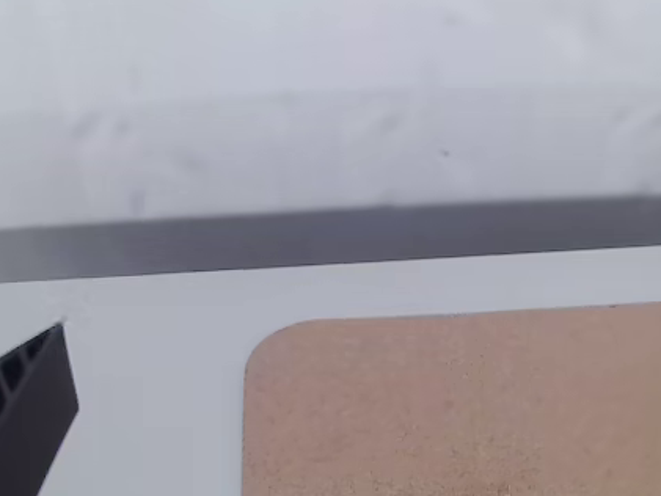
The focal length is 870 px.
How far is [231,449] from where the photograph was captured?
449mm

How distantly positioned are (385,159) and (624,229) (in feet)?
0.937

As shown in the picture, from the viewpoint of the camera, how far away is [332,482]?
430 mm

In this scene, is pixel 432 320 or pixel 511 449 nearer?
pixel 511 449

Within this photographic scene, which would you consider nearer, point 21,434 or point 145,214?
point 21,434

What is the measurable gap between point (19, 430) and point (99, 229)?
2.680ft

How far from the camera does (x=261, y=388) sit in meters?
0.474

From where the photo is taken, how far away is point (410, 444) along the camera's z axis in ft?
1.454

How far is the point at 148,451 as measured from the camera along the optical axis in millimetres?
449

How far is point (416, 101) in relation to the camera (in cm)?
79.3

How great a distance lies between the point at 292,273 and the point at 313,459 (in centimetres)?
13.2

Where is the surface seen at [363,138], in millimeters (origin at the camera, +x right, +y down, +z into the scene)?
(31, -104, 825)

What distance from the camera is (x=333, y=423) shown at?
45.5cm

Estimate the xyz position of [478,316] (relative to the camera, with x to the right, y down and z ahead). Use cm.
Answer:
(8.6, 4.0, 50.2)

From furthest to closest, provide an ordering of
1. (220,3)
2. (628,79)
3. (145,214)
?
(145,214), (628,79), (220,3)

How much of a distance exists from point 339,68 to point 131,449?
43.2 cm

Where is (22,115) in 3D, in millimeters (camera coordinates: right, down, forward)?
(-305, -131, 792)

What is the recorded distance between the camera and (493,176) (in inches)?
33.73

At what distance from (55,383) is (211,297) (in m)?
0.396

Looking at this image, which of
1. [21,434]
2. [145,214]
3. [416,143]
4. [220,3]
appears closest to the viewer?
[21,434]

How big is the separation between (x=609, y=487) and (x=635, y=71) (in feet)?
1.560

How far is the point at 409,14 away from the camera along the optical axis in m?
0.727

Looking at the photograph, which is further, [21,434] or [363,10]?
[363,10]
